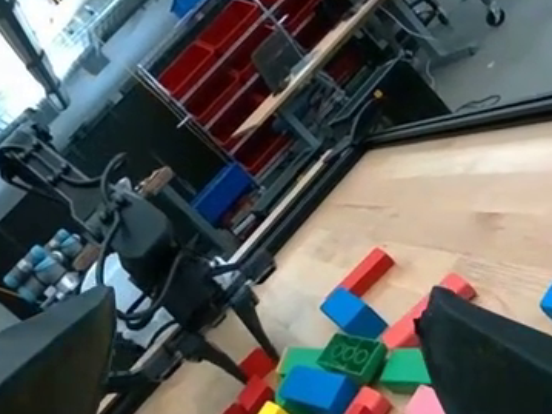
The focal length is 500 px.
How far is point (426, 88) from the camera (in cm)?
264.8
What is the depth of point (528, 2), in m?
3.330
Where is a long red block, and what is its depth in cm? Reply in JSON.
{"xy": [399, 337], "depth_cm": 37.3}
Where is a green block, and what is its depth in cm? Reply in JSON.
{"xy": [405, 370], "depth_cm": 34.3}
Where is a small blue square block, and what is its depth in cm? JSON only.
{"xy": [348, 310], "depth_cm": 43.0}
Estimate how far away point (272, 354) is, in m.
0.530
